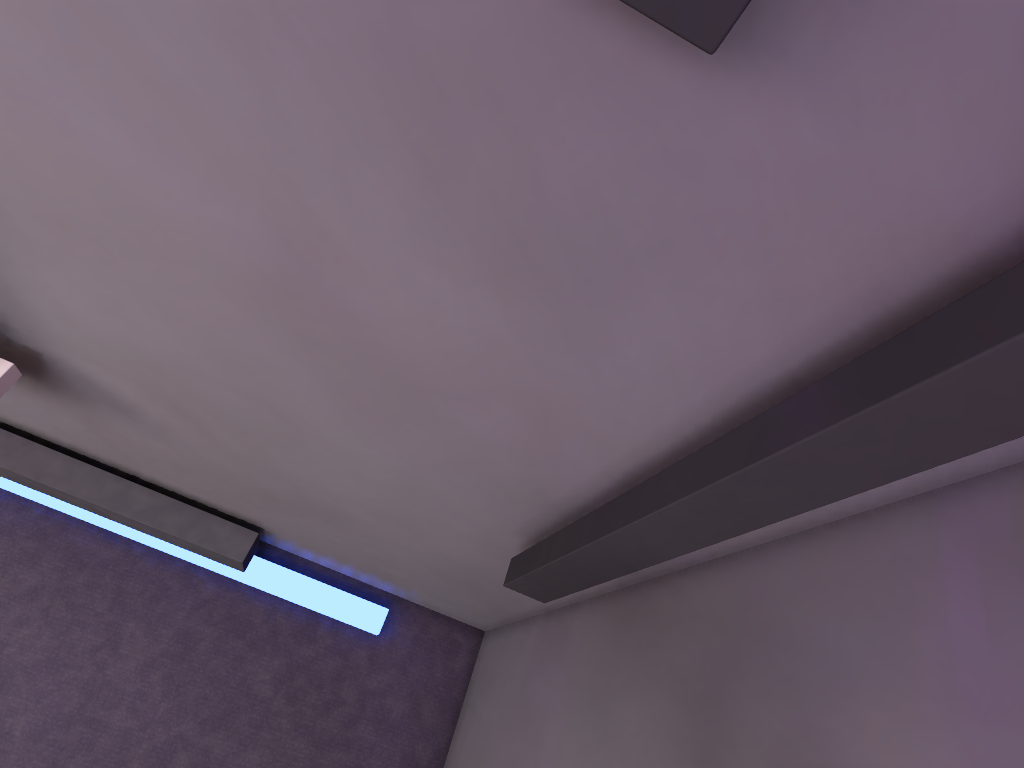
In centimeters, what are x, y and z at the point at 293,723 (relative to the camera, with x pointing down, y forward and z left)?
(86.8, 149.2, 55.9)

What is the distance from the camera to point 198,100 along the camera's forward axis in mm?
456

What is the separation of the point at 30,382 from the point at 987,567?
148.7cm

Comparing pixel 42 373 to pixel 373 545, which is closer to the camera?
pixel 42 373

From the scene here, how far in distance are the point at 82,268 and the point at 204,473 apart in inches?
26.47

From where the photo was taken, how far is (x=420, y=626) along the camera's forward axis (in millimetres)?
1702

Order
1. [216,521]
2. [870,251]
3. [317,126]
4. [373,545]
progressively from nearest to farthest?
[870,251]
[317,126]
[373,545]
[216,521]

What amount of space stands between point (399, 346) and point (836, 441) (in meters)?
0.436

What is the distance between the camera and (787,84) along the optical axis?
32.6cm

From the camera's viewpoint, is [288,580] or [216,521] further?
[288,580]

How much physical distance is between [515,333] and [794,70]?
320mm

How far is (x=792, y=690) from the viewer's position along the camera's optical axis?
24.77 inches

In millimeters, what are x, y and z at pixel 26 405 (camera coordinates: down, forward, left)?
(46, 1260, 1049)

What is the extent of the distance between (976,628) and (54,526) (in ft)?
6.144

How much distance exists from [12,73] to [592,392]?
58.6 cm

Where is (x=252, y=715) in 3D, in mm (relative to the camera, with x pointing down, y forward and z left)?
(835, 1470, 654)

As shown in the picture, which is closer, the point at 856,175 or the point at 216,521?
the point at 856,175

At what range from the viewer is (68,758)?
51.85 inches

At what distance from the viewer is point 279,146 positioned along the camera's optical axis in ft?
1.542

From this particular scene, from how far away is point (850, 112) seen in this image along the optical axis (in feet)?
1.077

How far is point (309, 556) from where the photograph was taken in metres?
1.639

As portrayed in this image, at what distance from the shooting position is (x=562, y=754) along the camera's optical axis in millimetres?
1018

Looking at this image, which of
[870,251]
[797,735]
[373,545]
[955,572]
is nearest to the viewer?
[870,251]
